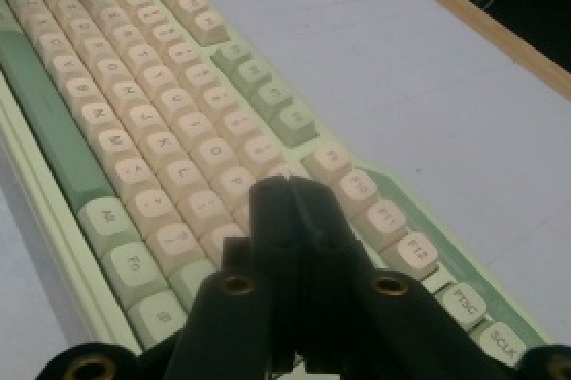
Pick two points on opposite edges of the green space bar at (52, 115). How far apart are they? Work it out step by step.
Actual span ≈ 1.8 cm
Opposite edges: (31, 128), (67, 108)
Span in pixels = √((67 − 31)² + (128 − 108)²) = 41 px
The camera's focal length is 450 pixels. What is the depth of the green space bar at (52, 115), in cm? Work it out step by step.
Depth = focal length × actual span / span in pixels = 450 × 1.8 / 41 = 19.8 cm
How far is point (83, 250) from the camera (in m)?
0.169
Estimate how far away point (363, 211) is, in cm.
19.4
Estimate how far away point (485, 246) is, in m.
0.249
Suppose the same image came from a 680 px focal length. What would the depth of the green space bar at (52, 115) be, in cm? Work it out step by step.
Depth = focal length × actual span / span in pixels = 680 × 1.8 / 41 = 29.9 cm
